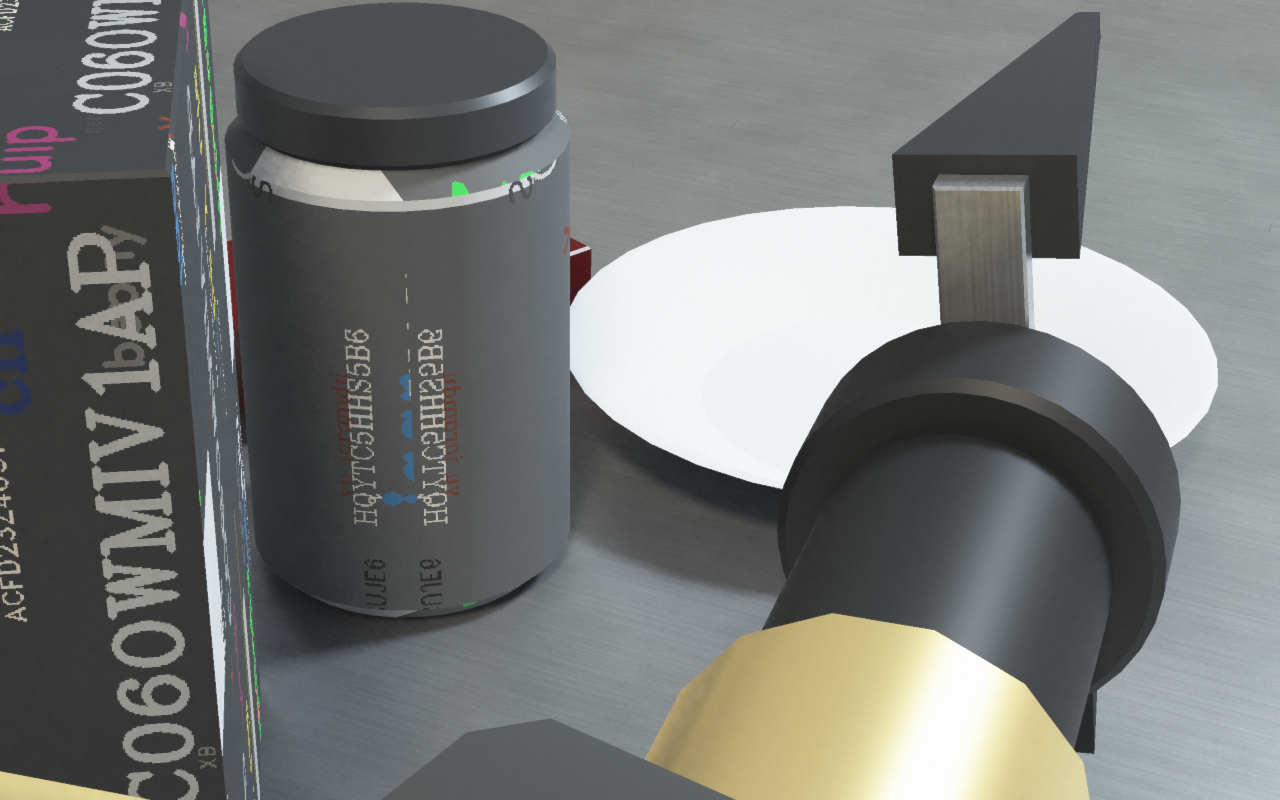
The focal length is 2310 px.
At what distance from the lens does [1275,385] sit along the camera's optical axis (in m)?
0.684

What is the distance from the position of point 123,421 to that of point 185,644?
0.132ft

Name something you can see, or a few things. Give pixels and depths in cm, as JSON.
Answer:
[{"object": "jar", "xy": [403, 303], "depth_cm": 52.1}]

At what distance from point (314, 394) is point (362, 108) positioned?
0.072 metres

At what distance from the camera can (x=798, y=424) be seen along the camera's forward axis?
2.132 ft

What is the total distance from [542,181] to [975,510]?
22.2cm

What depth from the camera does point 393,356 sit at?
0.528 meters

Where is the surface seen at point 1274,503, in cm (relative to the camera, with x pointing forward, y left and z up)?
(62.3, -17.2, -2.8)

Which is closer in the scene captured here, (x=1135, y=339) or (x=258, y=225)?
(x=258, y=225)

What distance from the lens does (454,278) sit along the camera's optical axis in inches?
20.53

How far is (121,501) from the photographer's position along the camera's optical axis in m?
0.343

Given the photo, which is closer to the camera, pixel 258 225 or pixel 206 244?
pixel 206 244

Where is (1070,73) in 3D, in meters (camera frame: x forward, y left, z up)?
(0.411, -0.077, 0.058)

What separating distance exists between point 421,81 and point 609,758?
0.939 ft

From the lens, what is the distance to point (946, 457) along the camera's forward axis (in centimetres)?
34.1

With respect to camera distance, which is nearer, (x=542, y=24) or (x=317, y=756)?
(x=317, y=756)

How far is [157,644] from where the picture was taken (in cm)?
35.6

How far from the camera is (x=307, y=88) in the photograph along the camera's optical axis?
51.4 centimetres
